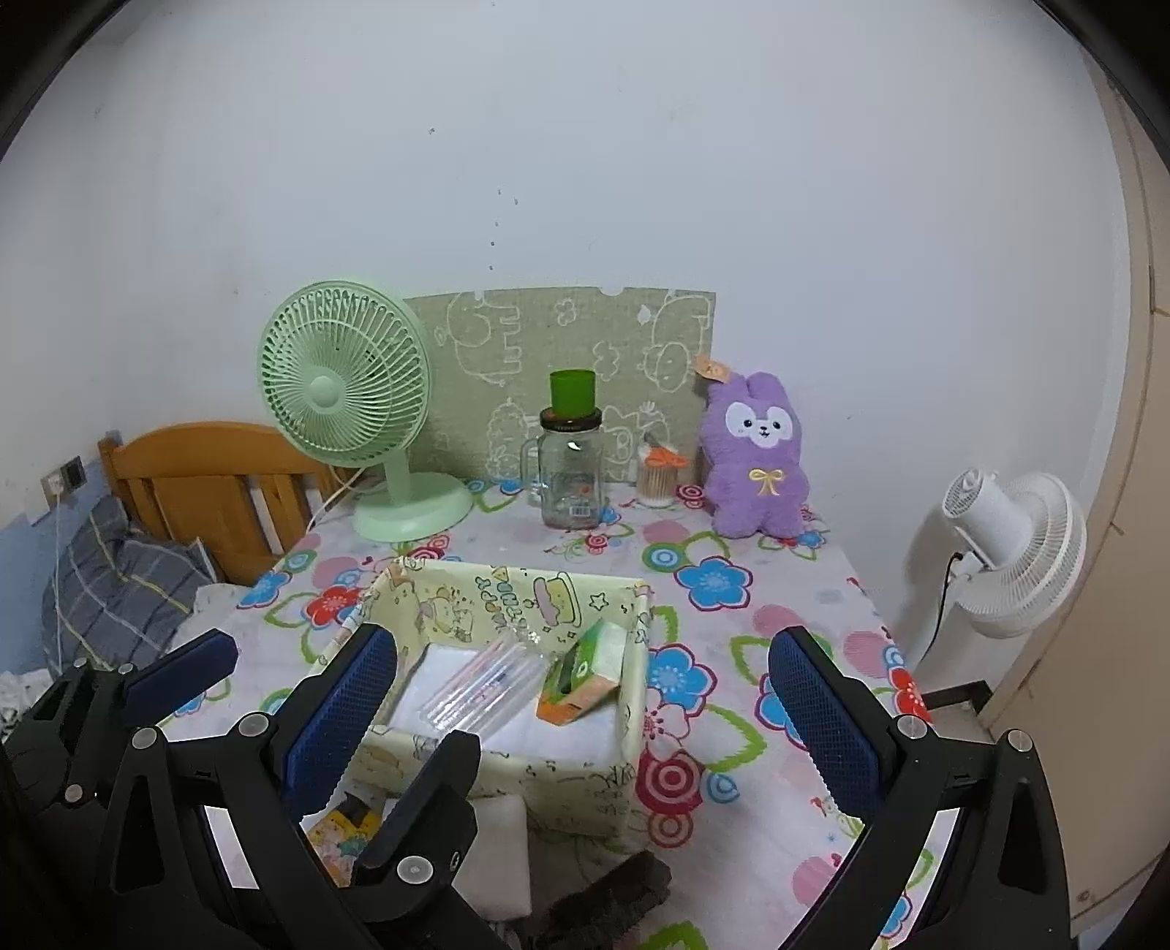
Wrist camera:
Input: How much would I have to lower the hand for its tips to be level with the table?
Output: Approx. 198 millimetres
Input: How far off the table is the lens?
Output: Approx. 291 millimetres
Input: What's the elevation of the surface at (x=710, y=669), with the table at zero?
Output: Approx. 0 millimetres
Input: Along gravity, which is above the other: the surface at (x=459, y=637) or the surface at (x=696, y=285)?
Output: The surface at (x=696, y=285)
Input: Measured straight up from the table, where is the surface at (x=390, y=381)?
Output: Approx. 207 millimetres
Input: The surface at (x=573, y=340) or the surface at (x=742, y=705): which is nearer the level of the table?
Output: The surface at (x=742, y=705)
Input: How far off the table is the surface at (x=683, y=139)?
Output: Approx. 499 millimetres
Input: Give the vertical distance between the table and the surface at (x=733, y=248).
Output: Approx. 344 millimetres
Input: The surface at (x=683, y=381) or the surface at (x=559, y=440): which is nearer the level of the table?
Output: The surface at (x=559, y=440)
